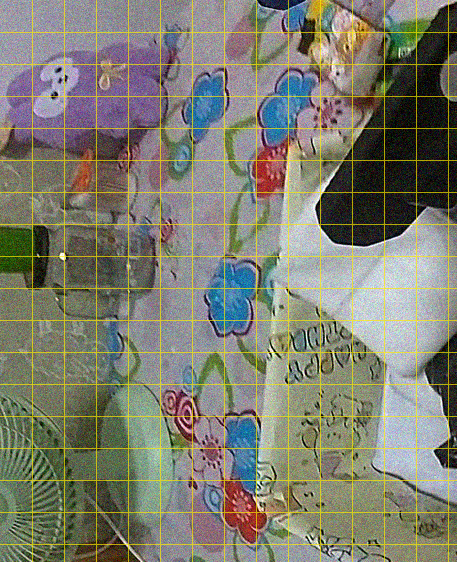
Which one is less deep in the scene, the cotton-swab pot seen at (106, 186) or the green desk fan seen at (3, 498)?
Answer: the green desk fan
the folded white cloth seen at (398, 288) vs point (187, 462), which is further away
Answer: point (187, 462)
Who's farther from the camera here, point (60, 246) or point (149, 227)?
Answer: point (149, 227)
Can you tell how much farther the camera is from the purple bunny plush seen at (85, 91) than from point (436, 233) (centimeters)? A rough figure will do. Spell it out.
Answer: thirty-eight centimetres
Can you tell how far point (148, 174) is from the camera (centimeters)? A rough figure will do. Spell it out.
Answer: sixty-three centimetres
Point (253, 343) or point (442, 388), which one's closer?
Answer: point (442, 388)
